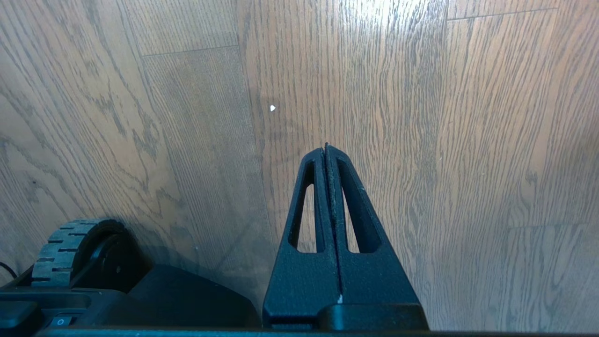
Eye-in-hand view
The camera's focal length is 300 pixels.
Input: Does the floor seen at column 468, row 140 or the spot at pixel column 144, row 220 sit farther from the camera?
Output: The spot at pixel column 144, row 220, it's more distant.
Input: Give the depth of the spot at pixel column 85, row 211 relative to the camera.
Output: 48.2 cm, roughly.
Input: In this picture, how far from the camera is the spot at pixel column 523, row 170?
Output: I'd say 43.5 cm.
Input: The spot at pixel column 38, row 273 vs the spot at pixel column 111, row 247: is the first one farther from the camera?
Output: no
